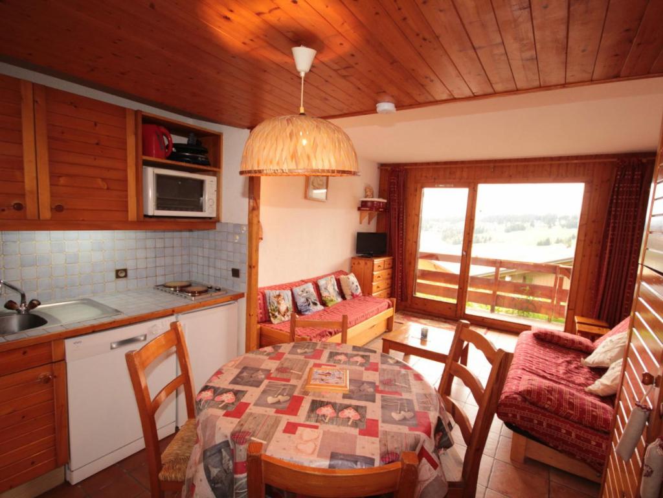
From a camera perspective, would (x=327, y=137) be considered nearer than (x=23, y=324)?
Yes

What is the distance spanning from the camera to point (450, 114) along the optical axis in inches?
110

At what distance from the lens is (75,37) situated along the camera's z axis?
1389mm

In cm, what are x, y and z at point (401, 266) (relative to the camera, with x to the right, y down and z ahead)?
(118, 29, 557)

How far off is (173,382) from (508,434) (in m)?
2.44

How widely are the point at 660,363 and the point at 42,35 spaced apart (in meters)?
2.44

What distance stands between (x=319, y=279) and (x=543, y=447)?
2.74 meters

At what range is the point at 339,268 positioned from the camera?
504 cm

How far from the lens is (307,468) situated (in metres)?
0.76

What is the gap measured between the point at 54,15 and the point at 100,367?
1688 mm

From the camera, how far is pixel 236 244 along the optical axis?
2.76 metres

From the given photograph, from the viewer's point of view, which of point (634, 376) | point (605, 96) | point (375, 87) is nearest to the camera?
point (634, 376)

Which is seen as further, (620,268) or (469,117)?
(620,268)

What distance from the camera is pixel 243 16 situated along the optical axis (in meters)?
1.19

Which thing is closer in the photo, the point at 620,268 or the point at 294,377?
the point at 294,377

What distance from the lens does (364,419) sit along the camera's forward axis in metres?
1.22

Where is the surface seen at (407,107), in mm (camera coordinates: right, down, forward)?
(494, -914, 2148)

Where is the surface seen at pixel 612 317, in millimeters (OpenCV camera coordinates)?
(3470, 843, 4082)

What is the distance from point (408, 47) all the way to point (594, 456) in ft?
7.74

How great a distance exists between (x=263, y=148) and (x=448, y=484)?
1.51 metres

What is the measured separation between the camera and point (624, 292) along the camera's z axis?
3969mm

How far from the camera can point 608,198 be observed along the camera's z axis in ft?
13.5

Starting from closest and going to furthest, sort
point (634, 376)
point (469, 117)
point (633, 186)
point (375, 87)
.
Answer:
point (634, 376), point (375, 87), point (469, 117), point (633, 186)
